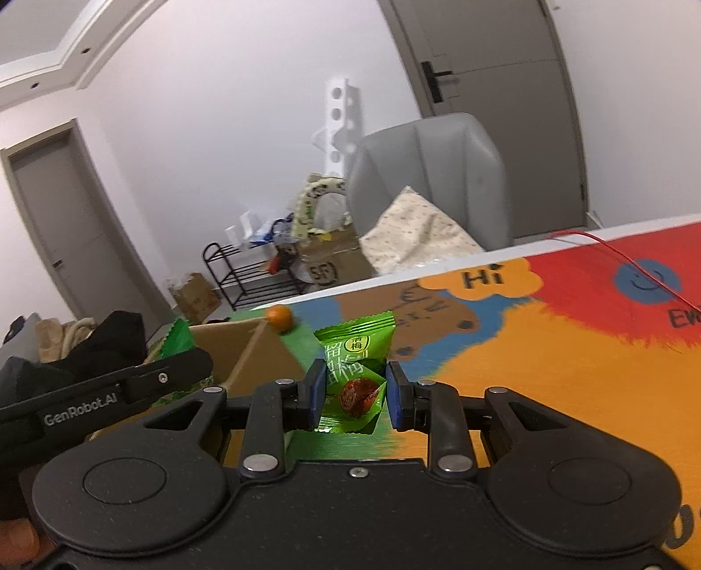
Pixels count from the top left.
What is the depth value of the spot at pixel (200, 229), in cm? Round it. Close to 230 cm.
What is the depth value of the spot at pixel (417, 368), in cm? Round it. Close to 32 cm.
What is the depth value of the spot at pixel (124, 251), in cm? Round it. Close to 229 cm.
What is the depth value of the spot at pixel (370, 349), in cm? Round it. Close to 14 cm.
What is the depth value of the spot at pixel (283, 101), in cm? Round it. Close to 168 cm.
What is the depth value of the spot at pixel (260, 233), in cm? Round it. Close to 200 cm.
